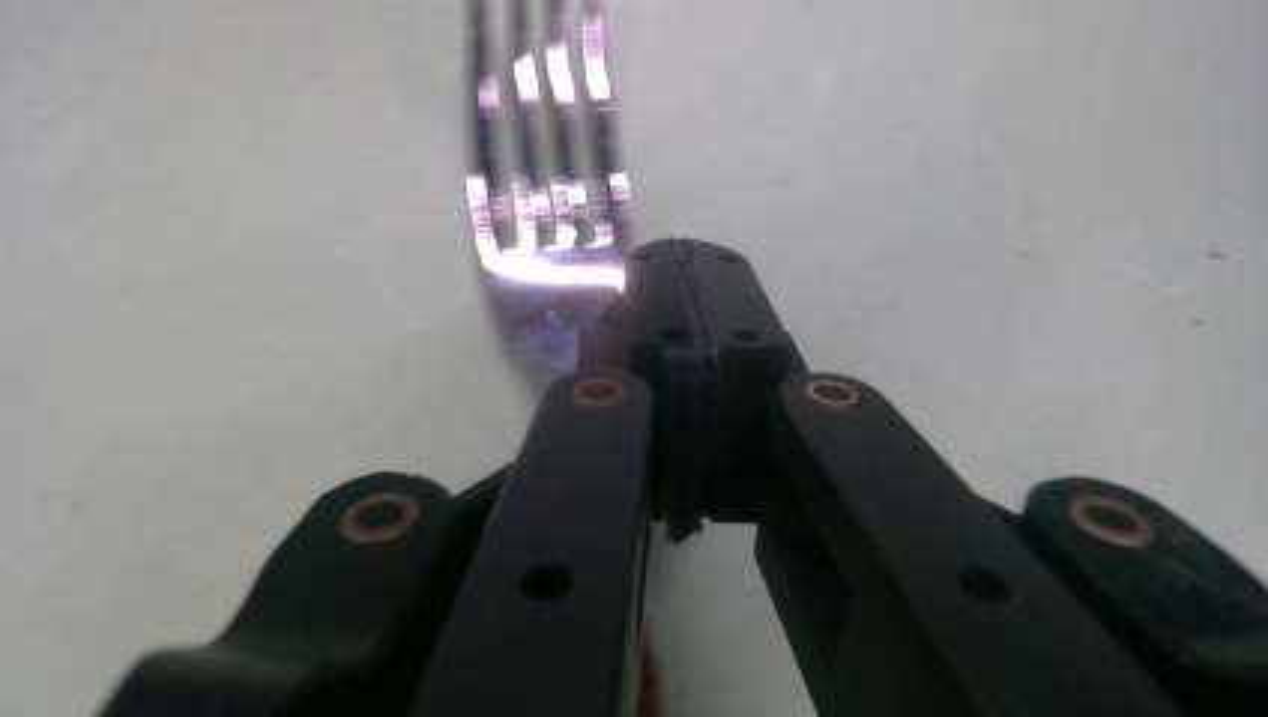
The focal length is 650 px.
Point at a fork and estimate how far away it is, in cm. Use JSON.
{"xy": [548, 180], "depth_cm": 10.5}
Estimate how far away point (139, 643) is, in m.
0.089
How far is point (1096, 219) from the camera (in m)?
0.128
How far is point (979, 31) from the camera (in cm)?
12.5
